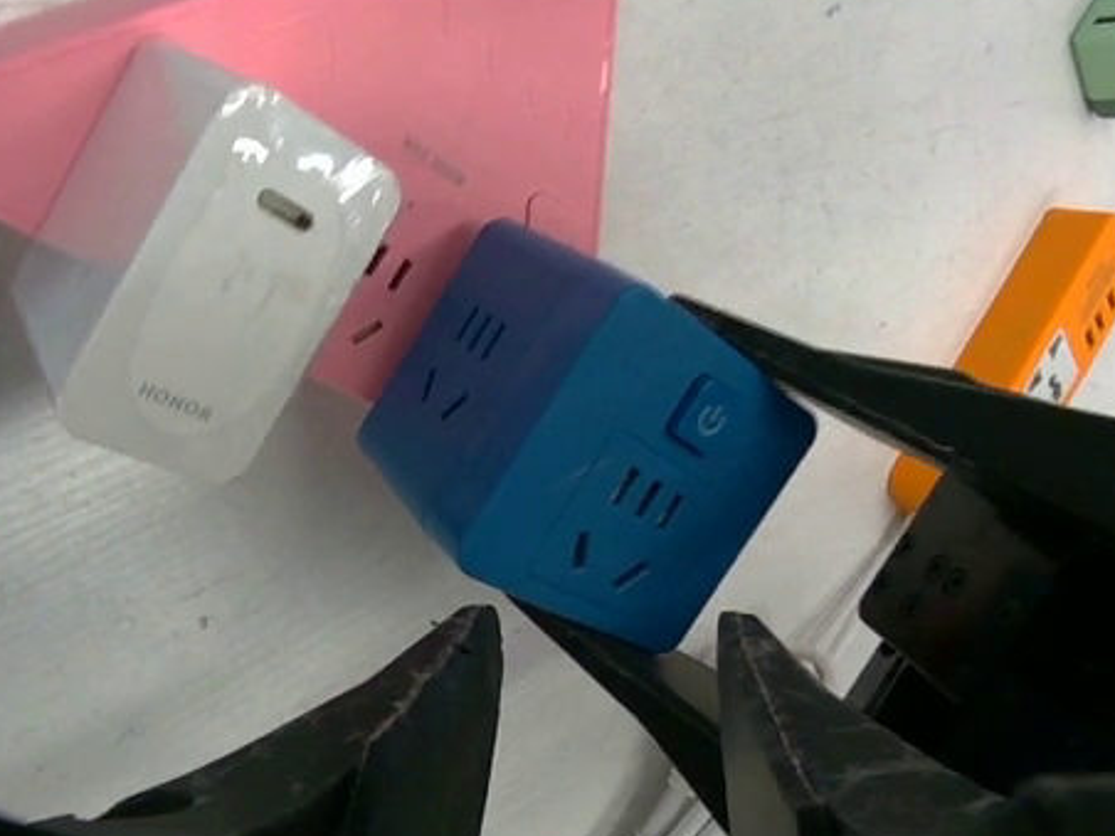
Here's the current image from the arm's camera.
Quick one: tapping the pink power strip to move it farther from the white charger. left or right side, as seen in the image? left
The white charger should sit in the middle of the final image. Trimming is not allowed, only adding canvas: which side, left or right? left
If this photo were turned upside down, which would then appear higher in it: the pink power strip or the blue plug adapter? the blue plug adapter
